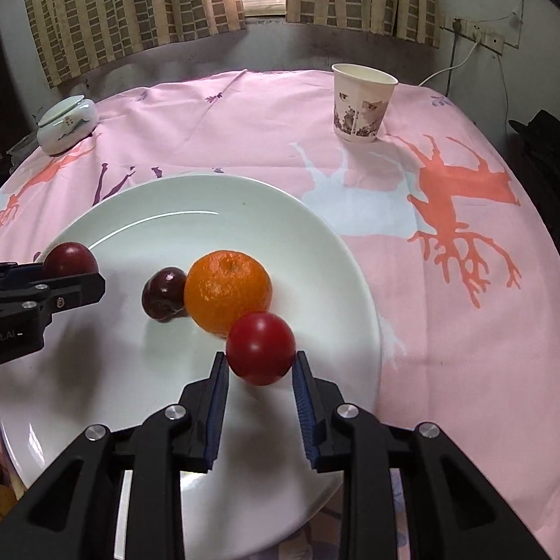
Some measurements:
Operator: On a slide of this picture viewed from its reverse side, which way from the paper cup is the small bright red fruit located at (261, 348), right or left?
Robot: right
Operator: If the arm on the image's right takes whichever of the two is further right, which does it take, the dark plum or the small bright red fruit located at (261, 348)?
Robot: the small bright red fruit
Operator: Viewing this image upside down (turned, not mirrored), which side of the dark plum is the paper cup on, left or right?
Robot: left
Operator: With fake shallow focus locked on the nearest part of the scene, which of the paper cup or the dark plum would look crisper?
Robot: the dark plum
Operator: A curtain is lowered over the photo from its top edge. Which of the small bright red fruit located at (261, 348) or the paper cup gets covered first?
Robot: the paper cup
